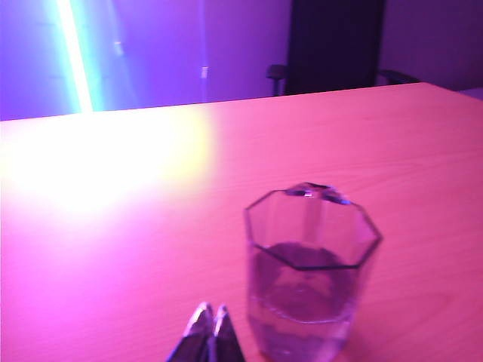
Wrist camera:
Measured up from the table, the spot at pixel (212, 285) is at 0.0 cm.
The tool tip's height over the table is 14.3 cm.
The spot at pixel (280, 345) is 2.3 cm above the table.
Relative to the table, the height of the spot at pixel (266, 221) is 8.2 cm.
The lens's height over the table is 22.4 cm.
